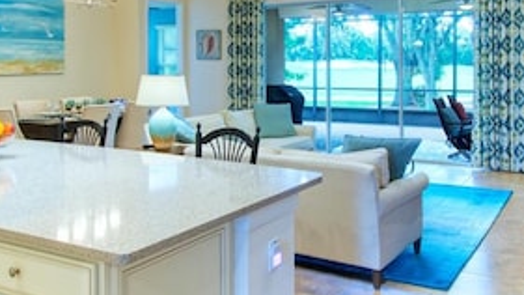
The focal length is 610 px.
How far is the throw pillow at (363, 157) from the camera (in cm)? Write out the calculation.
Edges: (339, 155), (388, 155)
True size ~ 32.9 cm
Size in the image = 388 - 339 = 49 px
Depth = focal length * true size / size in the image = 610 * 32.9 / 49 = 409.6 cm
